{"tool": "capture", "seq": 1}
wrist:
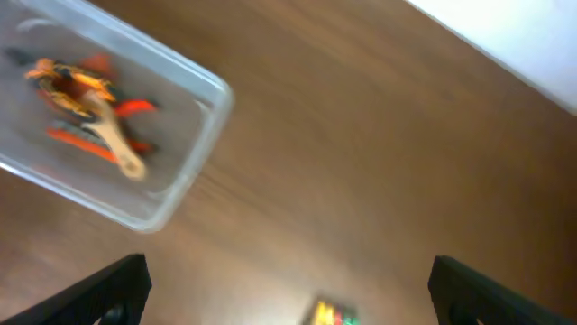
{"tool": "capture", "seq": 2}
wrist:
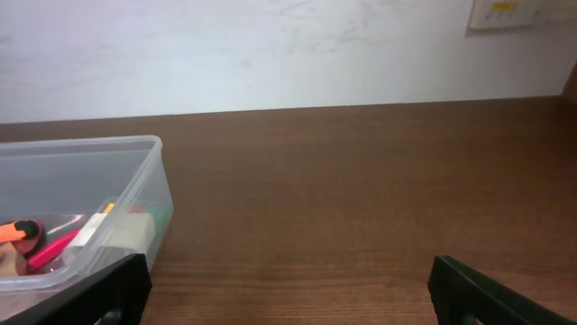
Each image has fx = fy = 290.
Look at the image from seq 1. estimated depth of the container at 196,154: 41.3 centimeters
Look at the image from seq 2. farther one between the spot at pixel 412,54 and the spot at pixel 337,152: the spot at pixel 412,54
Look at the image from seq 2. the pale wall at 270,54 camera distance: 56.3 centimeters
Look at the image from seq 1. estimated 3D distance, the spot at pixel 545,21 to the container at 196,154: 51.2 centimeters
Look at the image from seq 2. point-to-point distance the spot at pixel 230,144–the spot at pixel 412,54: 38.5 centimeters
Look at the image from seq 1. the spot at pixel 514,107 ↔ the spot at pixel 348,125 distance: 30.5 centimeters
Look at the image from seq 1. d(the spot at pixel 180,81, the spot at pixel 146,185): 15.3 centimeters
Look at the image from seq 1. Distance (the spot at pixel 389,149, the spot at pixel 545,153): 29.5 centimeters
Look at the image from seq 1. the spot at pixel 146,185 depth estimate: 40.0 centimeters
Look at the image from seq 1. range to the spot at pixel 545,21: 39.3 centimeters
